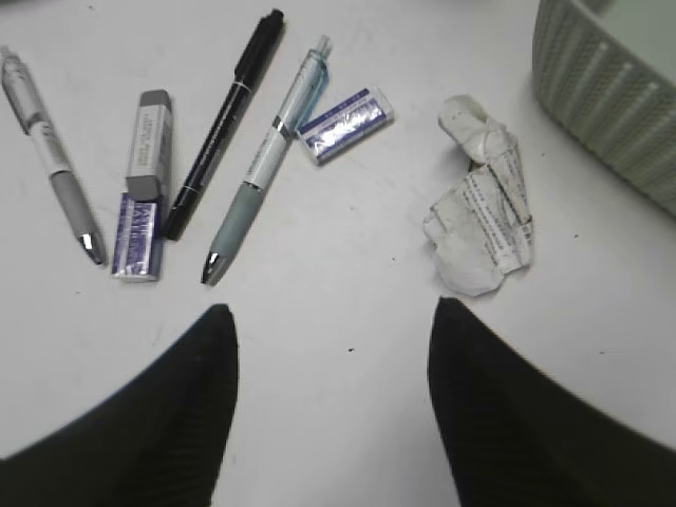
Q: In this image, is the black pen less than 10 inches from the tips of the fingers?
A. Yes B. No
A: A
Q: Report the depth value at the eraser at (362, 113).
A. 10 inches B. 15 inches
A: A
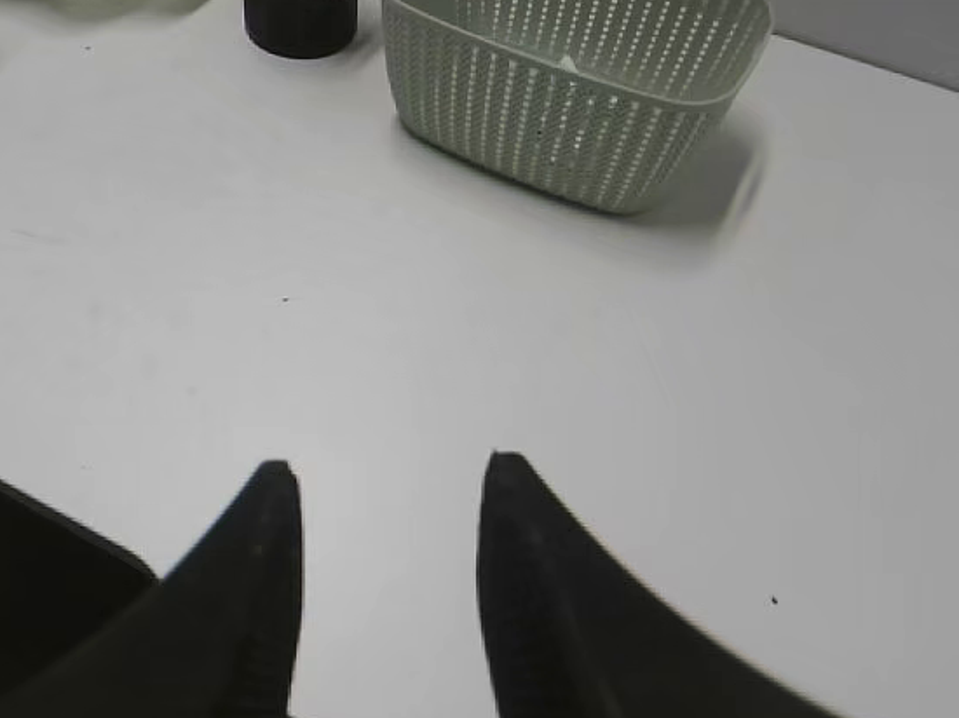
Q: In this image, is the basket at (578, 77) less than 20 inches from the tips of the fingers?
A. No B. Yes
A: B
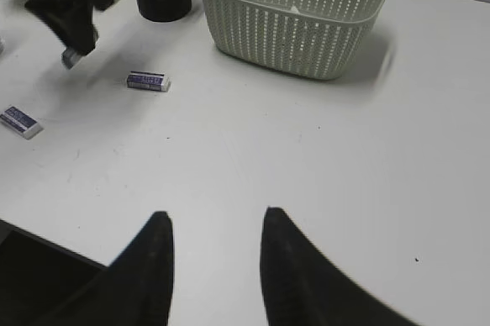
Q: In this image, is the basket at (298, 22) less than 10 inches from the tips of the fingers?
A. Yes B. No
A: B
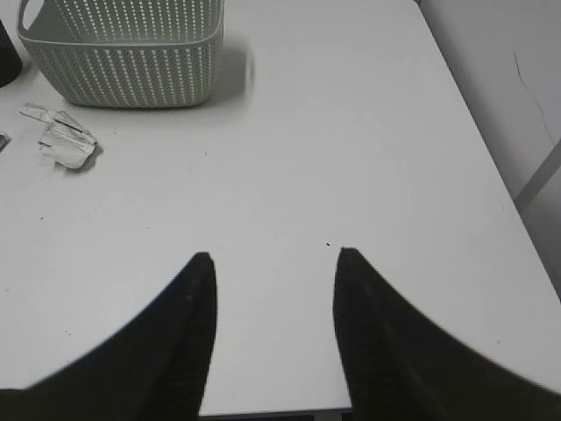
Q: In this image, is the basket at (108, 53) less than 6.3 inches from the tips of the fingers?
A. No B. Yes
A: A
